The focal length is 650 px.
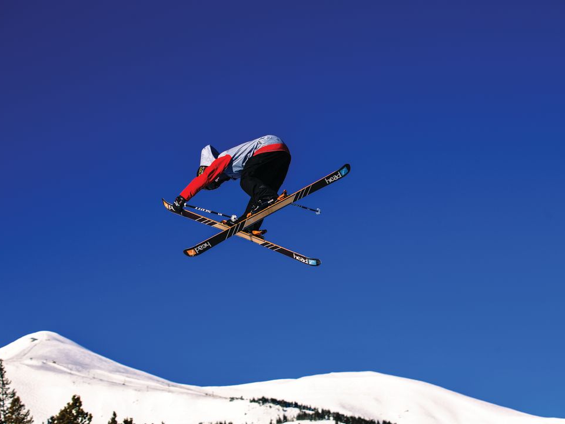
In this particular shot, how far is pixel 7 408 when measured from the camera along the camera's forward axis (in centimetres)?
4709

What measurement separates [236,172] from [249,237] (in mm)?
1805

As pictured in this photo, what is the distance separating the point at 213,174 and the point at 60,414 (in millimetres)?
21255

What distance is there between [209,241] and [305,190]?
8.88ft

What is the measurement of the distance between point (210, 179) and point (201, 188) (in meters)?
0.40

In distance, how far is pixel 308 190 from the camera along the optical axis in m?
14.9

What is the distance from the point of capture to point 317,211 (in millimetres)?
15457

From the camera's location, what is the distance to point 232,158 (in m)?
15.0

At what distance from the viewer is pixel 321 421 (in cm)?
6260

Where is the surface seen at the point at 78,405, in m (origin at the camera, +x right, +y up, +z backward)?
(-9.86, -9.35, -31.74)

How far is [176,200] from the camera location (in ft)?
51.0

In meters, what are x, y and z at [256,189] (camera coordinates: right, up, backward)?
(-0.58, 0.52, -14.88)

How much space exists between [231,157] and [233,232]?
1955 mm

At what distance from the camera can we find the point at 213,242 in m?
15.8

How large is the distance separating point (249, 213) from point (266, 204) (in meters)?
0.70

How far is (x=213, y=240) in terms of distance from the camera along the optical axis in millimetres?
15749

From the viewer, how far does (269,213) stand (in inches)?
596

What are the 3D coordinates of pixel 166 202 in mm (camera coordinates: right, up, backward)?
(-3114, 245, -17540)
